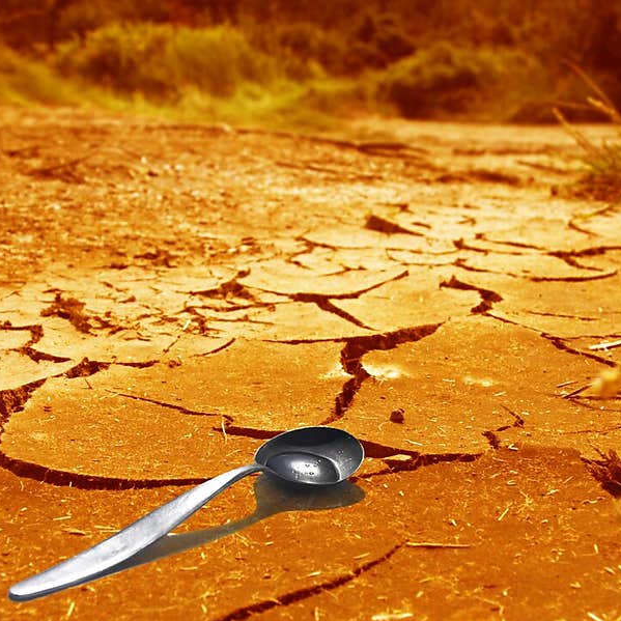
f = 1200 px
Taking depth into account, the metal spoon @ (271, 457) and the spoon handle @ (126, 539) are 88 millimeters apart.
